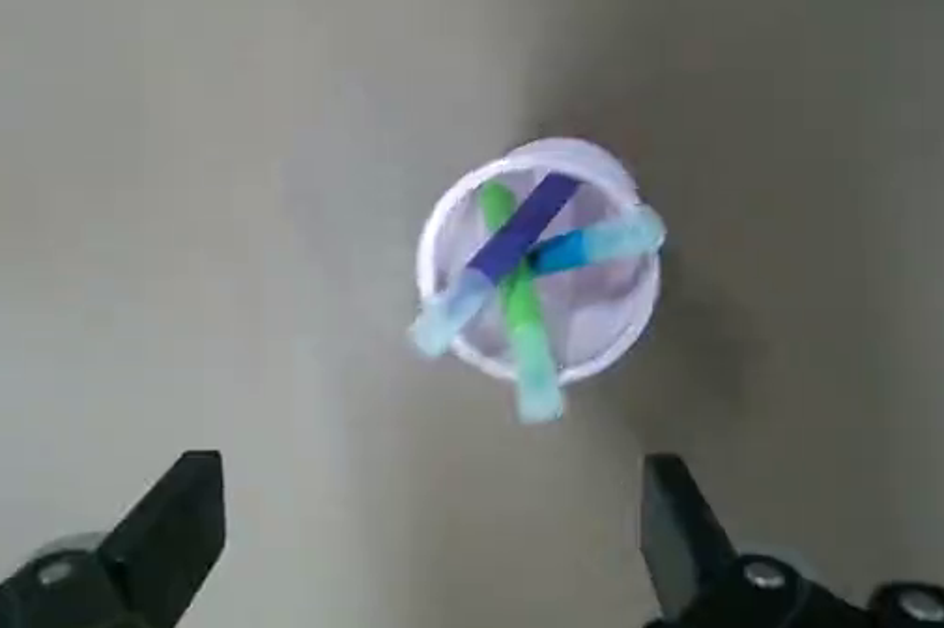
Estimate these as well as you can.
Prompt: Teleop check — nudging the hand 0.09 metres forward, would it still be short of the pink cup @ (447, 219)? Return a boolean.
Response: true

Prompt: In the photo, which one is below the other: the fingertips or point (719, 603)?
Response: point (719, 603)

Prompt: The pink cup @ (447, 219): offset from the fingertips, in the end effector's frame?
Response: left: 0.005 metres, then up: 0.038 metres, then forward: 0.129 metres

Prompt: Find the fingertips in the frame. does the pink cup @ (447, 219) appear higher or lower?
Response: higher

